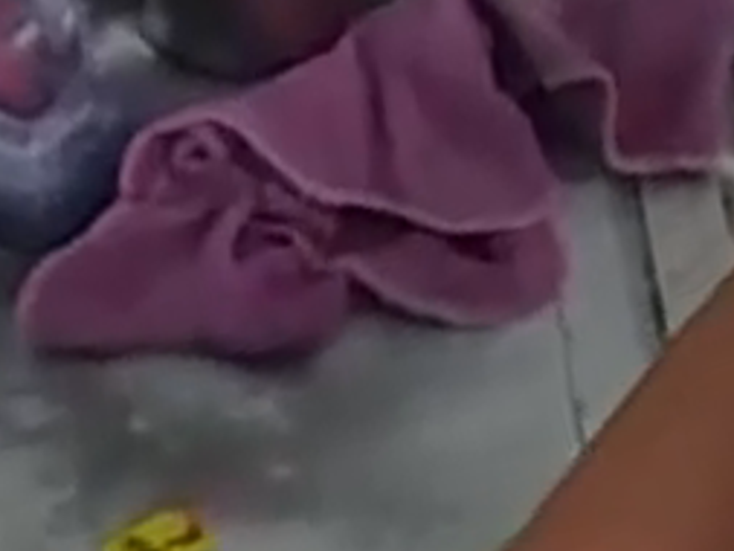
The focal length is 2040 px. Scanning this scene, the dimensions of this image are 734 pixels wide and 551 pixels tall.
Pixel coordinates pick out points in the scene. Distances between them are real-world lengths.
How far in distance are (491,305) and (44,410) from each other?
0.132 m

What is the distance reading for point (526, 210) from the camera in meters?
0.607

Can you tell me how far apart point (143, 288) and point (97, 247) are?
0.69 inches

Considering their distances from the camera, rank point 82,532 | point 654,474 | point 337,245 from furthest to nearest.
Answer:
point 337,245 > point 82,532 > point 654,474

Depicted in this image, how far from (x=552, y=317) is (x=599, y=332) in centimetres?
1.7

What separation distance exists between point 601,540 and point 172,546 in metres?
0.151

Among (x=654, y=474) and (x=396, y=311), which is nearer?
(x=654, y=474)

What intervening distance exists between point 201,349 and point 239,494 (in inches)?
2.01

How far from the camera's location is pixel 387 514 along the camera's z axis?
0.547 metres

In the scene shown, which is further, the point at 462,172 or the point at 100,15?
the point at 100,15

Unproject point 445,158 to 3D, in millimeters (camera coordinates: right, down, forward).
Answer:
(23, -34, 598)

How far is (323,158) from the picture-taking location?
650 mm

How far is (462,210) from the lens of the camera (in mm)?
594

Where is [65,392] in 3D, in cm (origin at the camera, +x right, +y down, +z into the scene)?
(-8.5, 3.3, 57.4)

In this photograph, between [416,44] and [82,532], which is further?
[416,44]

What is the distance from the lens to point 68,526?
21.51 inches

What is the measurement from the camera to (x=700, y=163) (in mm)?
624

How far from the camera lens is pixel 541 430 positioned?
0.564 m

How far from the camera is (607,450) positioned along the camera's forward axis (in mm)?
430

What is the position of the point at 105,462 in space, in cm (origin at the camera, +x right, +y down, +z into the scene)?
(-7.1, 5.1, 55.5)

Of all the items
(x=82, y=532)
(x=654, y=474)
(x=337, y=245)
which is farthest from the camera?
(x=337, y=245)

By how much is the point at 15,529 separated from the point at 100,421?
4.0 cm

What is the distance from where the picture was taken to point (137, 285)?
579mm
